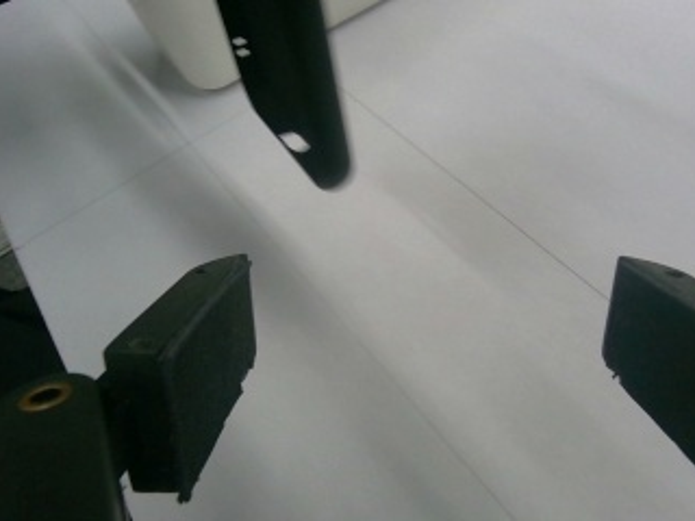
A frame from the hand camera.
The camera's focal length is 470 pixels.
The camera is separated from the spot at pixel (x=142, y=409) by 7.1 cm.
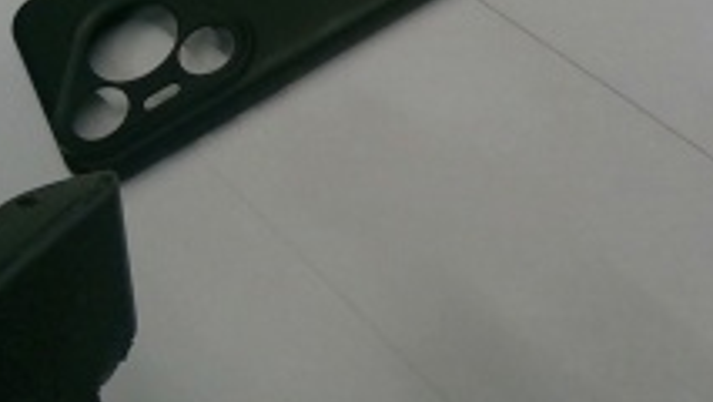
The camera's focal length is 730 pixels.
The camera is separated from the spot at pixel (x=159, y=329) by 19.9 cm.
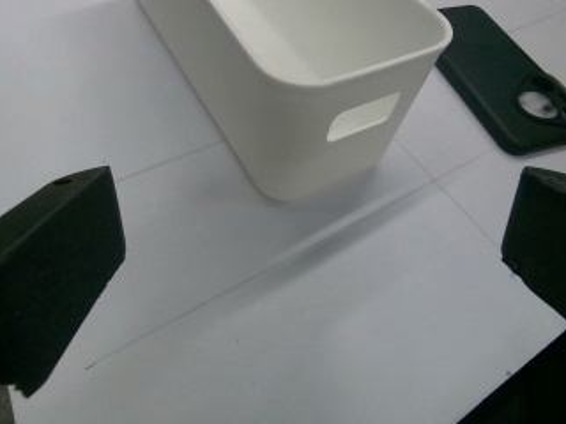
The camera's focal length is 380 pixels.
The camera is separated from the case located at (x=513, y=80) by 29.0 cm.
